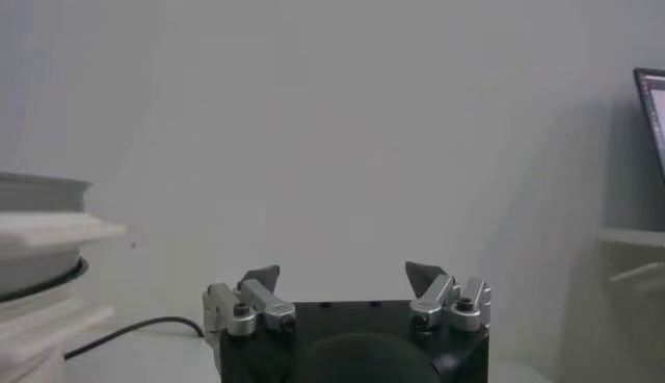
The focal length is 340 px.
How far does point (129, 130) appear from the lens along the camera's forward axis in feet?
1.681

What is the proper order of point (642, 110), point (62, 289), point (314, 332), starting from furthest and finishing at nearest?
point (642, 110) → point (62, 289) → point (314, 332)

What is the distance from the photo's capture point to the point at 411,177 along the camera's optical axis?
0.524 m

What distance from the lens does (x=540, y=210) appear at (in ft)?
1.745

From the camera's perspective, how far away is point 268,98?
1.695 feet

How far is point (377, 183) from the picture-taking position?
0.522m

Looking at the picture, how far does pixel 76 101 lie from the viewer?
51.3cm

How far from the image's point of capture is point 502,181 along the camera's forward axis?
0.529m

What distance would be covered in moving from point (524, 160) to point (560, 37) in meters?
0.202

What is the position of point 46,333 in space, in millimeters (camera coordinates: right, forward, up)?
(-160, 188, -75)

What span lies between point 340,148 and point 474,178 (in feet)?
0.696

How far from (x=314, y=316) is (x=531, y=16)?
0.597m

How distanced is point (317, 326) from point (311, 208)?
0.377 m

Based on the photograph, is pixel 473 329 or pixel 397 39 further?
pixel 397 39

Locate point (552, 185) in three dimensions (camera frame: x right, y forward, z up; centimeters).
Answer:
(34.1, 53.2, 1.8)

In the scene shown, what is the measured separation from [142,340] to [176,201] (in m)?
0.206

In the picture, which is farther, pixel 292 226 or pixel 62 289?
pixel 292 226

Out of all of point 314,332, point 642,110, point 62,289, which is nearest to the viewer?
point 314,332

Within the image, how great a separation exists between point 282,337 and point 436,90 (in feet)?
1.579

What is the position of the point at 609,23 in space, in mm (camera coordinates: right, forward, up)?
(434, 536, 275)

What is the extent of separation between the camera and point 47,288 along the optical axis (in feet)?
0.705

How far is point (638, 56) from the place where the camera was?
1.766 ft

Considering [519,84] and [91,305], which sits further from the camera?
[519,84]
